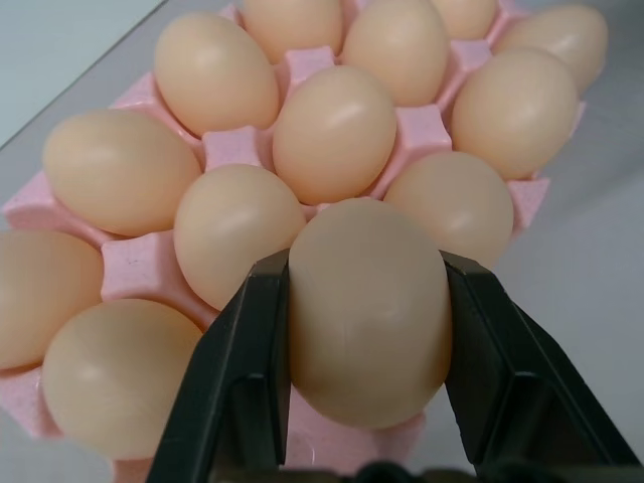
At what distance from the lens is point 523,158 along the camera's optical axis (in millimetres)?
123

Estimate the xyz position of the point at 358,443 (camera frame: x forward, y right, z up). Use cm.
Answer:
(9.7, 0.9, -4.9)

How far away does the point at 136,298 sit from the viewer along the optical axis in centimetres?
10.5

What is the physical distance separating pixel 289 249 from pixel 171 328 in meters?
0.035

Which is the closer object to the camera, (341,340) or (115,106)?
(341,340)

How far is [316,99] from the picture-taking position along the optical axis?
0.116m

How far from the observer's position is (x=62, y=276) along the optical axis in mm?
104

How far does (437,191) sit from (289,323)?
56 mm

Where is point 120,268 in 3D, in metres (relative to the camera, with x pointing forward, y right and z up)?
(0.107, -0.055, -0.007)

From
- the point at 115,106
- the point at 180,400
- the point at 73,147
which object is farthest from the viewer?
the point at 115,106

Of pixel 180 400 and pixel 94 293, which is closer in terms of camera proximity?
pixel 180 400

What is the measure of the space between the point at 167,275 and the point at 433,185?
0.078m

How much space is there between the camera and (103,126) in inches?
4.33

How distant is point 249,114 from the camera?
13.1 centimetres

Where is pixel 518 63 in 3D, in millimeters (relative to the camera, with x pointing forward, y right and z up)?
(127, 63, 58)

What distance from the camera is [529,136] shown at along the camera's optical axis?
0.120m

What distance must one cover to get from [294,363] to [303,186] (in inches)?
2.34

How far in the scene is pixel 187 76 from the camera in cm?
12.4

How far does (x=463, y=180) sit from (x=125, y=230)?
0.099 m

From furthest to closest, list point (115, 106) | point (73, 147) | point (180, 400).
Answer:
point (115, 106) → point (73, 147) → point (180, 400)

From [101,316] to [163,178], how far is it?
4.2 centimetres

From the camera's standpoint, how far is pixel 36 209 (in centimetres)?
11.5

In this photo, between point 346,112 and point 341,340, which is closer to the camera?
point 341,340
